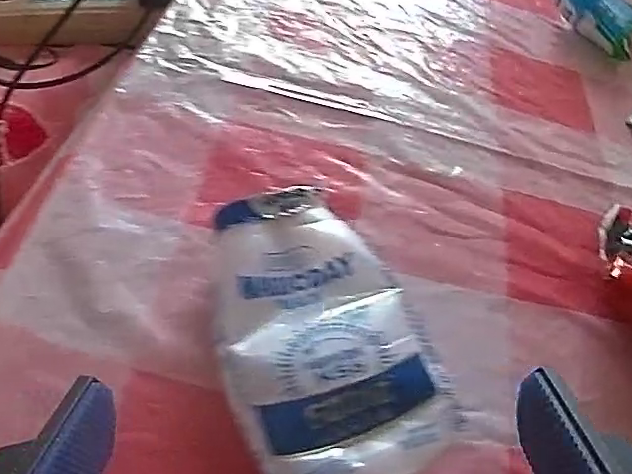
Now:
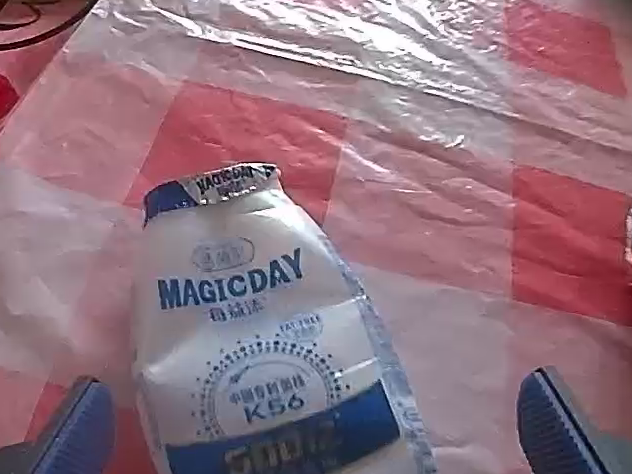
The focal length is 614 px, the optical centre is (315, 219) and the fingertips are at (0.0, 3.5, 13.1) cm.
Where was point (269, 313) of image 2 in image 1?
[327, 303]
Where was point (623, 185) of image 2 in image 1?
[594, 205]
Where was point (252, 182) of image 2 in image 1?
[305, 201]
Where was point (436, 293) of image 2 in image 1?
[448, 292]
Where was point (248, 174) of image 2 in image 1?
[301, 194]
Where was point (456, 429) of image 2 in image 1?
[472, 398]
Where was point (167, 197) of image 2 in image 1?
[235, 212]
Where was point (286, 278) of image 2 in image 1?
[339, 276]
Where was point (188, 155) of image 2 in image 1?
[238, 181]
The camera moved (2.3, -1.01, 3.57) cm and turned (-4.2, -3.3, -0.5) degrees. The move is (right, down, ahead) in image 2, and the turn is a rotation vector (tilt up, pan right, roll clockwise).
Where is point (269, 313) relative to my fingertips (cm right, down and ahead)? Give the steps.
Match in image 1: (327, 303)
Lens distortion: small
With the camera's turn undone = (327, 303) rotated by (4.2, 3.3, 0.5) degrees = (362, 258)
Parallax in x = 362 − 269 = 93 px
Pixels from centre = 362 − 315 = 47 px
Depth = (focal length × move right − pixels from centre × move ahead) / parallax = (614 × 2.3 − 47 × 3.57) / 93 = (1412.2 − 167.79) / 93 = 1244.41 / 93 = 13.4 cm
Right of the camera = (x − centre x) × depth / focal length = (269 − 315) × 13.4 / 614 = -1.0 cm
Down from the camera = (y − centre y) × depth / focal length = (313 − 219) × 13.4 / 614 = 2.1 cm
From the fingertips = (right, down, depth) − fingertips = (-1.0, 2.1, 13.4) − (0.0, 3.5, 13.1) = (-1.0, -1.4, 0.3) cm
Would the fingertips close on that exact spot? maybe
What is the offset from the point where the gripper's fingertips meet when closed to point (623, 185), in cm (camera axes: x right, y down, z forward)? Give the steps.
Match in image 1: (594, 205)
Lens distortion: too large to triangulate
Depth by eye ≈ 20.1 cm
Right of the camera ≈ 11.1 cm
Down from the camera ≈ -1.2 cm
From the fingertips = (right, down, depth) − fingertips = (11.1, -1.2, 20.1) − (0.0, 3.5, 13.1) = (11.1, -4.7, 7.0) cm
Would the fingertips close on that exact spot? no
